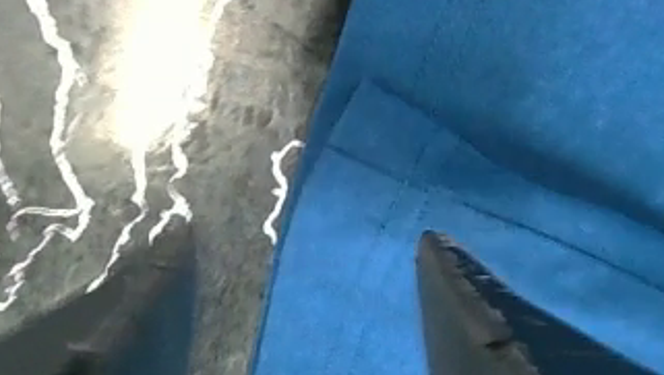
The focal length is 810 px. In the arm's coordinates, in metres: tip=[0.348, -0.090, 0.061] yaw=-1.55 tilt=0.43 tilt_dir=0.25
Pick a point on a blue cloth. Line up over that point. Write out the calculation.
Blue cloth: at (656, 50)
Where the gripper would land: (323, 178)
Offset right in the picture ≈ 0.070 m
Offset up in the picture ≈ 0.030 m
Picture right, in the arm's axes = (cos(yaw), sin(yaw)) = (cos(-1.55), sin(-1.55)) = (0.021, -1.000)
Picture up, in the arm's axes = (-sin(yaw), cos(yaw)) = (1.000, 0.021)
Move = offset right × picture right + offset up × picture up = 0.070 × (0.021, -1.000) + 0.030 × (1.000, 0.021) = (0.031, -0.069) m
Target = tip + move = (0.348, -0.090) + (0.031, -0.069) = (0.379, -0.159) m
Distance to move = √(0.031² + (-0.069)²) = 0.076 m
Lined up before the move (within 0.02 m)? 0.076 ≥ 0.02, so no
